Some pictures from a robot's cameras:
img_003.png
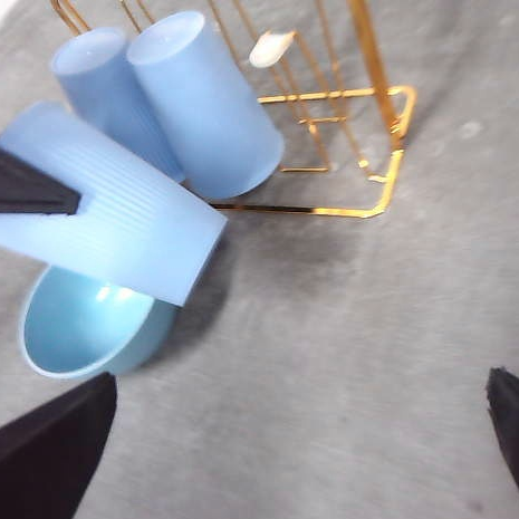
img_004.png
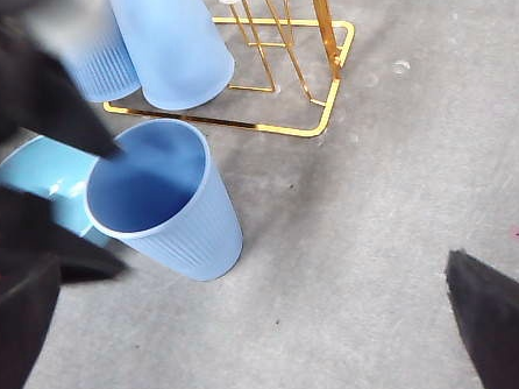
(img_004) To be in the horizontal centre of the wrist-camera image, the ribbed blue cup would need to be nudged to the right.
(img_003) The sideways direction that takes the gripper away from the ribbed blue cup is right.
